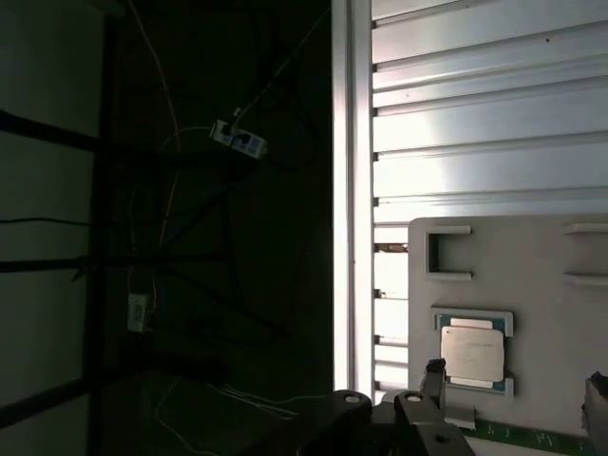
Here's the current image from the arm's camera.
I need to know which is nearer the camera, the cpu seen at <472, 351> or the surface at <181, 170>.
The cpu seen at <472, 351>
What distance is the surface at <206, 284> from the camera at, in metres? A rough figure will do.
Around 1.6 m
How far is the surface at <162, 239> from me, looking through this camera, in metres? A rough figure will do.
Around 1.8 m
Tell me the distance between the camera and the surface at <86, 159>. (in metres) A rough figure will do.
Around 1.7 m
